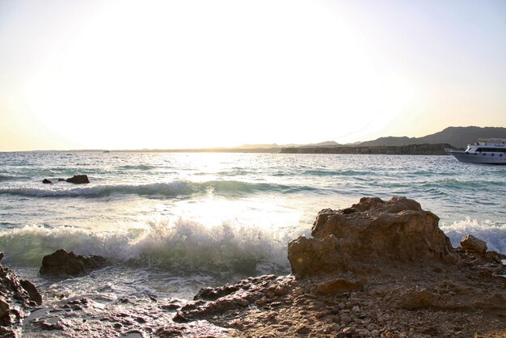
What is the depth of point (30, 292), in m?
4.555
